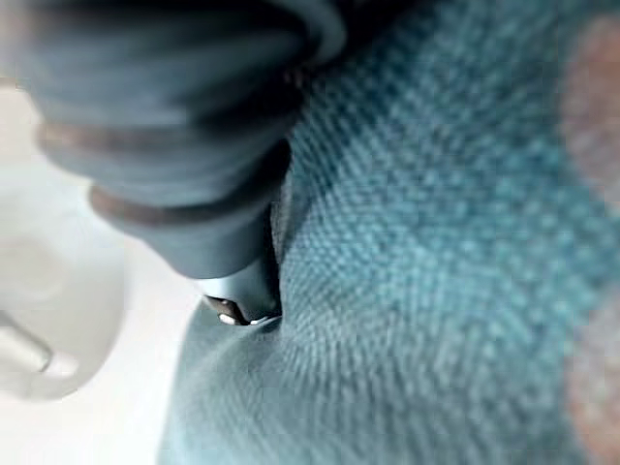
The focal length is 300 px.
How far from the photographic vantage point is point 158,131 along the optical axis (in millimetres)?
47

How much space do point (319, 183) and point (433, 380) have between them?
0.049 metres

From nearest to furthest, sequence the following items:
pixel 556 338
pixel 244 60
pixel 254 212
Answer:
pixel 556 338
pixel 244 60
pixel 254 212

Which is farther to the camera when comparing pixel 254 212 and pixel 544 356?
pixel 254 212

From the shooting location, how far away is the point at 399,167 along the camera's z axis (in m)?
0.064

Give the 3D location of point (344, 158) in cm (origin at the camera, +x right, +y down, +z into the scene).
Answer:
(1.1, -2.0, 6.8)

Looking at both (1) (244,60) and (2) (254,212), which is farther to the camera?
(2) (254,212)

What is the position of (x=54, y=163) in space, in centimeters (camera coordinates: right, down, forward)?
(-4.8, -1.7, 6.0)

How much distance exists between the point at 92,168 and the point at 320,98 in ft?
0.158

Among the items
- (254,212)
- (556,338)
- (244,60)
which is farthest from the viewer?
(254,212)

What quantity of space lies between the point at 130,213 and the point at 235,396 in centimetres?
5.5

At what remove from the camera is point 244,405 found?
8.2cm

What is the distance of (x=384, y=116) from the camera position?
2.40 inches

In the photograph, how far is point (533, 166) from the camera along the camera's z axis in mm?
51

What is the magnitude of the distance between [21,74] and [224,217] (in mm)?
40

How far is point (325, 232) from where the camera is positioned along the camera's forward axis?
0.229 ft

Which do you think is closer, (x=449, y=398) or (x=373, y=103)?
(x=449, y=398)

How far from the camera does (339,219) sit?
71 millimetres

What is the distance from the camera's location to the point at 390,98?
59 millimetres

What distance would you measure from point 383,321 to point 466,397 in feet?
0.067

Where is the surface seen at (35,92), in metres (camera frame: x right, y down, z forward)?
(-0.045, -0.027, 0.052)

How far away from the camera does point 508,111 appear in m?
0.052
